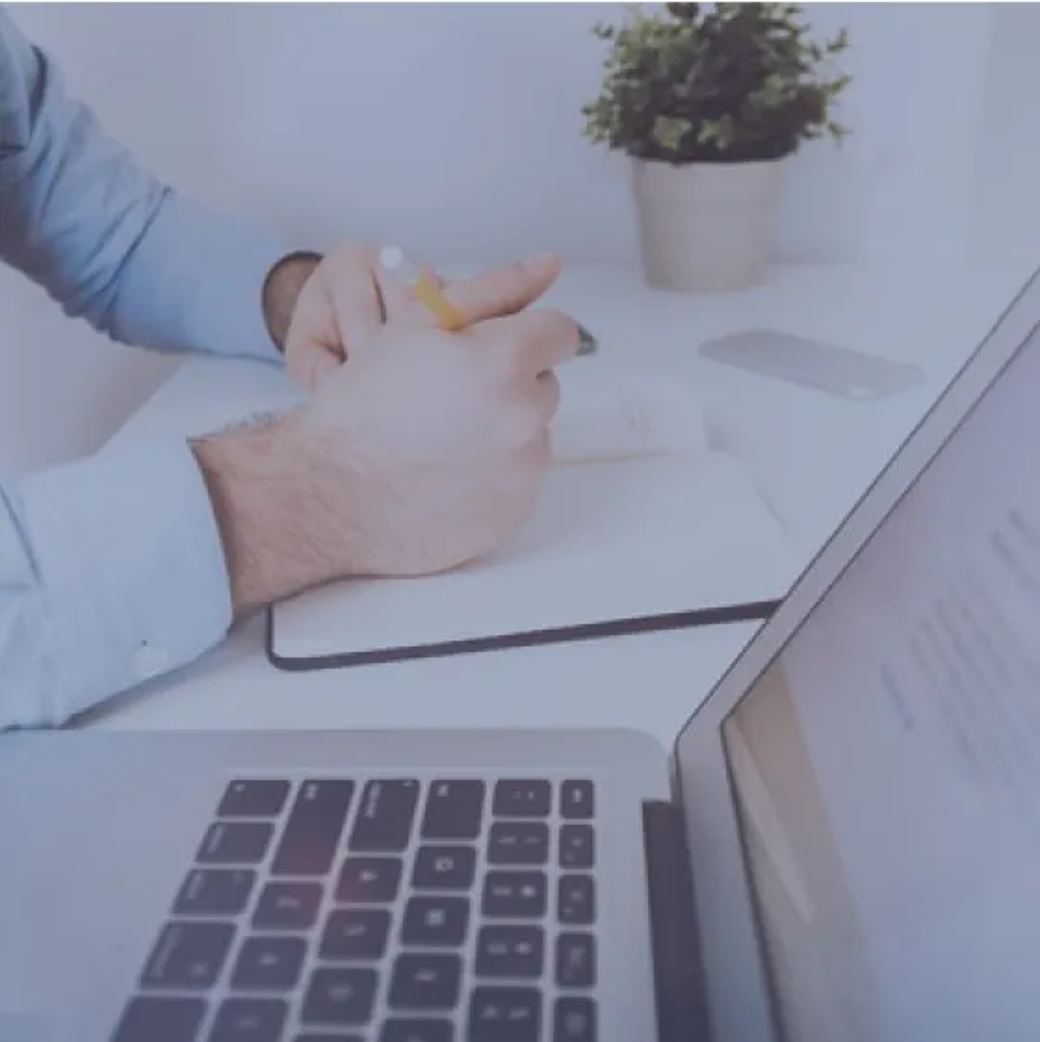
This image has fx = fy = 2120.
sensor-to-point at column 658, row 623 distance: 667 millimeters
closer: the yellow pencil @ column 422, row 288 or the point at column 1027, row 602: the point at column 1027, row 602
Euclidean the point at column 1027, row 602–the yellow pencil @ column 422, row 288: 310 millimeters
